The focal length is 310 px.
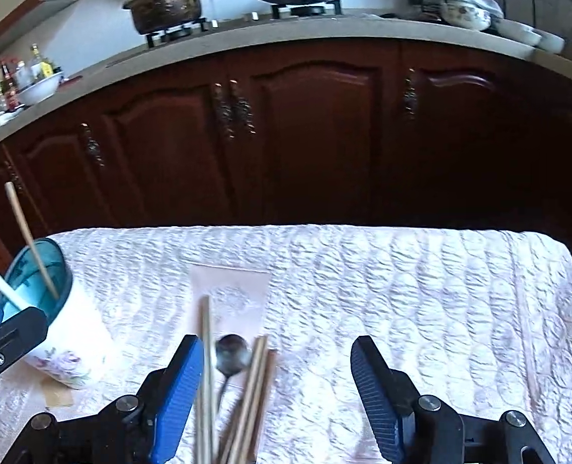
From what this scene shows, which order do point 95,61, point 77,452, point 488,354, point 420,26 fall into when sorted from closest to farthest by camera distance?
point 77,452, point 488,354, point 420,26, point 95,61

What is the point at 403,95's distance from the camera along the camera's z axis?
2.131ft

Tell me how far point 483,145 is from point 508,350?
65.8 cm

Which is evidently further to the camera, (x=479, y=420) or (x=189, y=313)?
(x=189, y=313)

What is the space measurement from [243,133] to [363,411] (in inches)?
25.90

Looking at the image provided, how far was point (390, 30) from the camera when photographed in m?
0.539

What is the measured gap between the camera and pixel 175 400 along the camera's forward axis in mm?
80

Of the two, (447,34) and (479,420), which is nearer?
(479,420)

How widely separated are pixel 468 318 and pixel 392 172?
56.6 centimetres

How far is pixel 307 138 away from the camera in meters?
0.732

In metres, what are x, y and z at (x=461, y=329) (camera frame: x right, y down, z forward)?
(0.180, 0.094, 0.269)

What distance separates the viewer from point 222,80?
2.110ft

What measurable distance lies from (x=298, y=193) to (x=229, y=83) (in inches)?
13.45

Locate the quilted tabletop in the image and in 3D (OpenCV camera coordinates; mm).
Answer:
(420, 299), at (140, 67, 295)

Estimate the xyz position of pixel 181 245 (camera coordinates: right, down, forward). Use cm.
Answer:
(-12.9, 1.5, 36.8)

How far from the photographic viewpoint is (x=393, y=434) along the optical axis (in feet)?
0.213

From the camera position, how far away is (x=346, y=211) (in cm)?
85.8

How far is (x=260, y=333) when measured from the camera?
1.013ft
